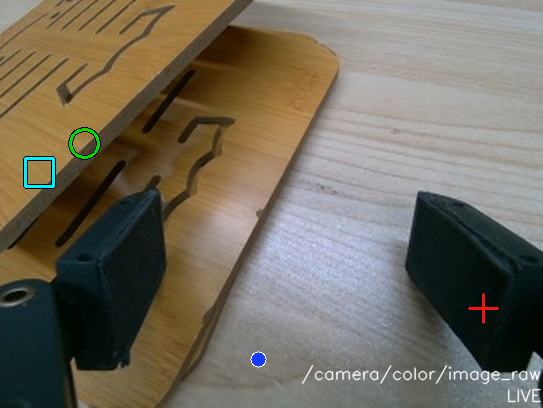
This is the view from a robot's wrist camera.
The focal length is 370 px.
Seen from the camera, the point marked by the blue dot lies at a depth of 0.097 meters.
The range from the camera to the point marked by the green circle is 0.086 meters.
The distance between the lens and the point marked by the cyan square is 0.084 meters.
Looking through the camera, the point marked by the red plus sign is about 0.070 meters away.
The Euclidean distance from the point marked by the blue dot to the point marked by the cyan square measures 0.072 meters.
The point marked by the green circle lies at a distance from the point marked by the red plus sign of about 0.092 meters.
